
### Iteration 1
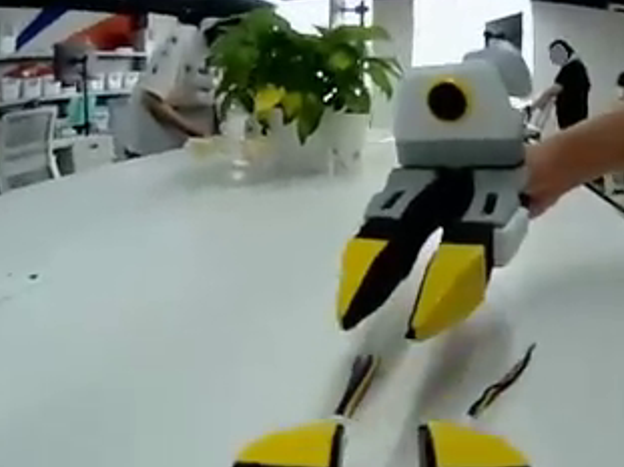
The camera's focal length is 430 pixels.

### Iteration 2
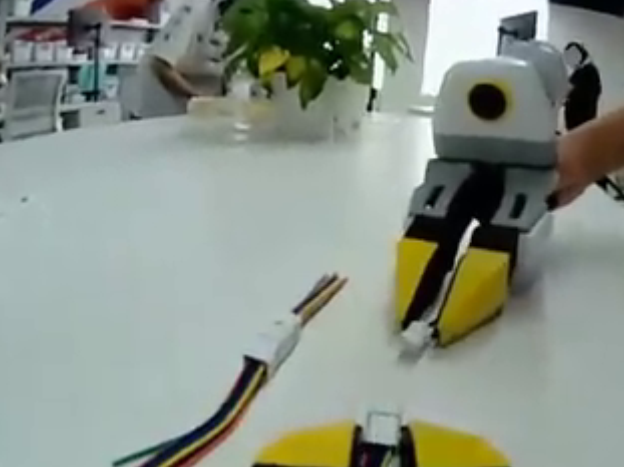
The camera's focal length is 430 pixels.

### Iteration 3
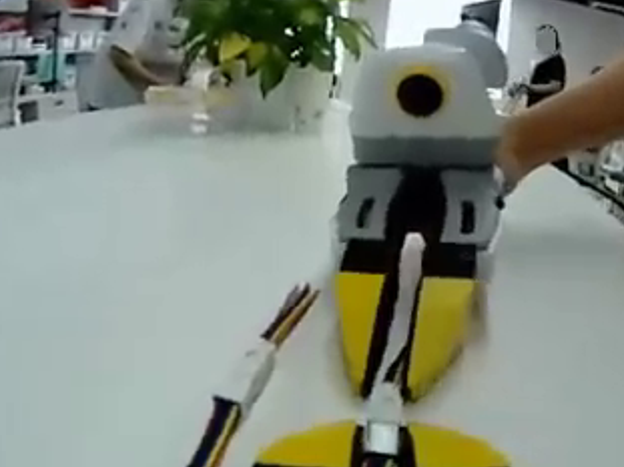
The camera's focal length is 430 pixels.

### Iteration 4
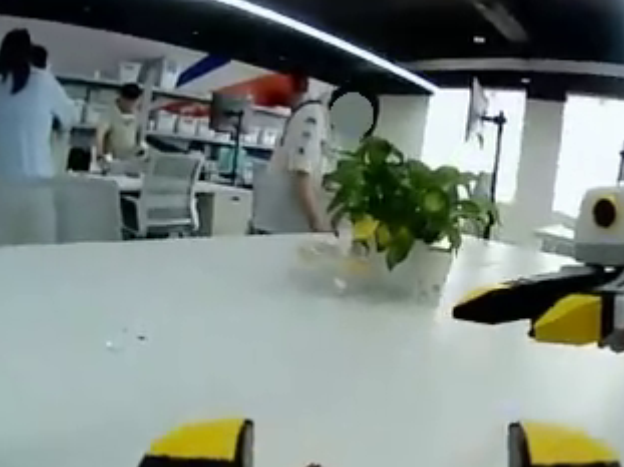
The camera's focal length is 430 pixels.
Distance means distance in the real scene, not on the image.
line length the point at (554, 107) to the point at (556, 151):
25.1 inches.
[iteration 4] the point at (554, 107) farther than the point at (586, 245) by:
179.8 inches.
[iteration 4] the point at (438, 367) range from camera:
21.7 inches.
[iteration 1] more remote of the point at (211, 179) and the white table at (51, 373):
The point at (211, 179).
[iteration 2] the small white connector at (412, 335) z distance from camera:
6.7 inches.
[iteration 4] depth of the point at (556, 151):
189.9 inches.
